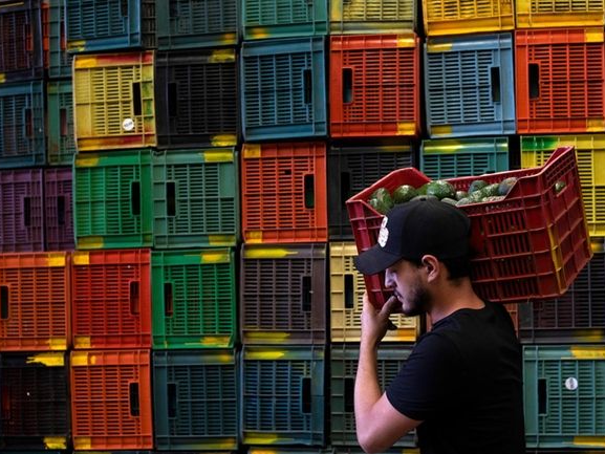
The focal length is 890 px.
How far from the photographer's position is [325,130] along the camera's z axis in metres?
5.42

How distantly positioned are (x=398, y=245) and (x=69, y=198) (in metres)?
3.74

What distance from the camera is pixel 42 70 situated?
612cm

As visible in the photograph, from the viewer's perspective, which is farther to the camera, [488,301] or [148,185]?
[148,185]

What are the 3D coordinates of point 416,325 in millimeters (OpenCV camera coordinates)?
(694, 598, 5381)

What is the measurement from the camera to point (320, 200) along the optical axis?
546cm

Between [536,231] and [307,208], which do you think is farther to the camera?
[307,208]

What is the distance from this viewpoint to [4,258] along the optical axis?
5.90 metres

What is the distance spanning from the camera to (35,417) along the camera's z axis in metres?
5.83

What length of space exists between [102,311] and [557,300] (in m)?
2.84

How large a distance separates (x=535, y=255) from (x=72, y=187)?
3565 mm

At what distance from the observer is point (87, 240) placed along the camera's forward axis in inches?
227

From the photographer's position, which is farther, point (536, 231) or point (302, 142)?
point (302, 142)

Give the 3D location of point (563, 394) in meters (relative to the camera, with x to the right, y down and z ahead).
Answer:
(1.53, 0.99, 5.19)

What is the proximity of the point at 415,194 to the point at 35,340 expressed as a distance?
326cm

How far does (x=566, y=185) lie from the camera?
3597mm

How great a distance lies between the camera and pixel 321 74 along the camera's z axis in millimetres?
5452

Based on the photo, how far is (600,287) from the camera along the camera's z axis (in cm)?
521

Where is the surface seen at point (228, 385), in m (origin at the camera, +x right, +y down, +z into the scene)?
(-0.46, 0.99, 5.57)

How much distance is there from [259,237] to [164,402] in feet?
3.93

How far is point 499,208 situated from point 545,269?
0.28 meters
